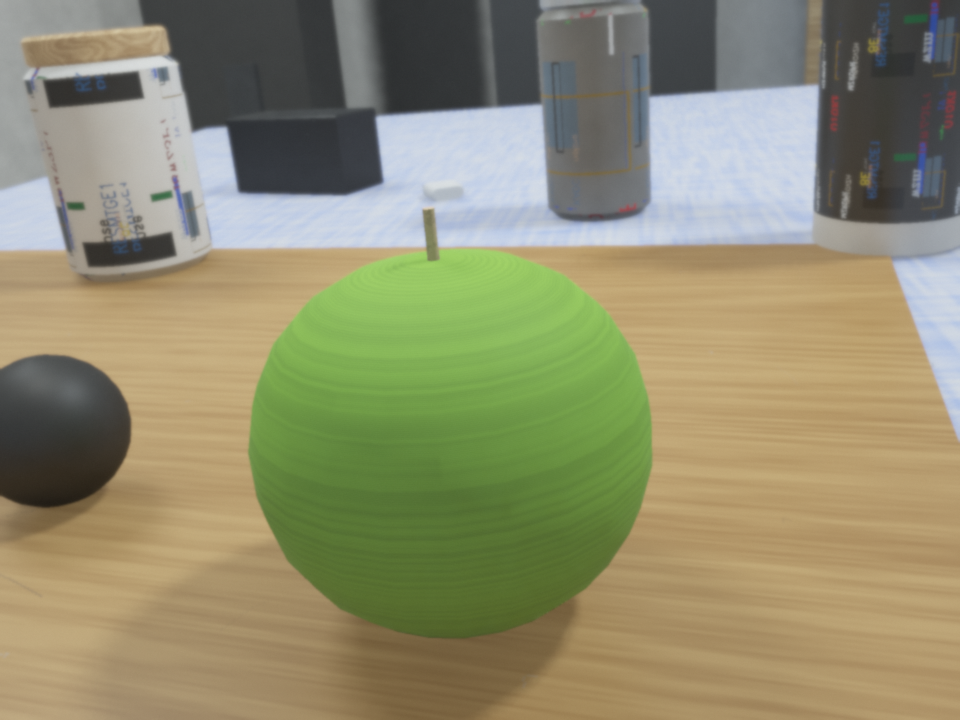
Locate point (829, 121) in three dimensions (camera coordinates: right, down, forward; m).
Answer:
(0.162, -0.111, 0.426)

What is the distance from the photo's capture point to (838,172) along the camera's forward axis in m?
0.427

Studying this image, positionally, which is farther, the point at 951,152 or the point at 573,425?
the point at 951,152

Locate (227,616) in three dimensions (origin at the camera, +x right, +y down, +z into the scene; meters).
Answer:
(-0.056, 0.057, 0.204)

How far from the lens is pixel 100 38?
1.503 ft

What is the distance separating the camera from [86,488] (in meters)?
0.250

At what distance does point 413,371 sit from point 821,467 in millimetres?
139

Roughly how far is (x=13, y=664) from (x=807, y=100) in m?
1.023

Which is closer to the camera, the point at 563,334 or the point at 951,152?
the point at 563,334

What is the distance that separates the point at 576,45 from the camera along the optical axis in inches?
20.11

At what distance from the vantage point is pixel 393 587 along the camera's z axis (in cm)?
16.0

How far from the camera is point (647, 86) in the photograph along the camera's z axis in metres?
0.534

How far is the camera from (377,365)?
0.514 ft

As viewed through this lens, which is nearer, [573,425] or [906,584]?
[573,425]

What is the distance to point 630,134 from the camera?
0.530 m

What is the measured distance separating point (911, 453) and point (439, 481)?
6.14 inches

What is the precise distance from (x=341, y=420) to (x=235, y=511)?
0.351 ft
